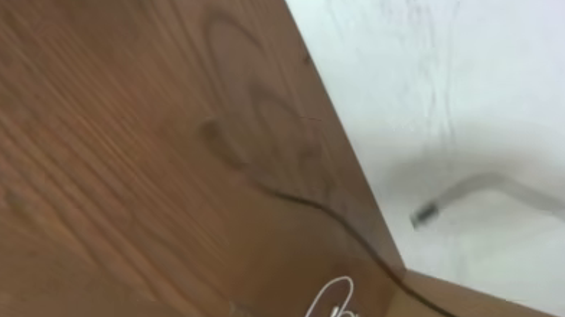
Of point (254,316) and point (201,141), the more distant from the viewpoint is point (254,316).
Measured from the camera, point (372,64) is 22.5 in away.
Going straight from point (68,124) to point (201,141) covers 5.8 in.
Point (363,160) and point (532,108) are 11.0 in apart.
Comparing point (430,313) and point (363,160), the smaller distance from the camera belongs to point (363,160).
